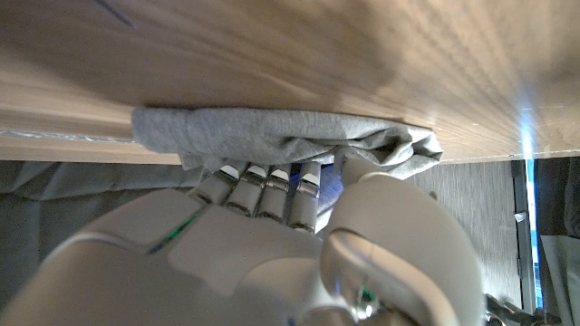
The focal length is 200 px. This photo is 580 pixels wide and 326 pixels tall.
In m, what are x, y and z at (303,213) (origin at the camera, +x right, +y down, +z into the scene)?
(0.009, 0.022, 0.104)

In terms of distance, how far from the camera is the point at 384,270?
1.81 inches

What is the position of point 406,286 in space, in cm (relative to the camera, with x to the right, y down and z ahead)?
(2.7, 2.5, 4.5)

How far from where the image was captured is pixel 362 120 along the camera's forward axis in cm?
10.5

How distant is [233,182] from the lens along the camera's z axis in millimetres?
106

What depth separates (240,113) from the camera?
90mm

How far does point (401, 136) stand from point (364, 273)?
9.9 cm

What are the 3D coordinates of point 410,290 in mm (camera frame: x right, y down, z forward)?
(28, 25, 45)

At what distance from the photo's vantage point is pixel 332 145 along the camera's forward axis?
0.118 metres

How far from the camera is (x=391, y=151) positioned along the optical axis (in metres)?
0.129

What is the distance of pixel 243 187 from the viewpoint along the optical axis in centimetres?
10.1

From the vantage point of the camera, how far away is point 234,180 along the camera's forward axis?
10.7cm

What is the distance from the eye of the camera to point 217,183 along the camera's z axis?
0.099 meters
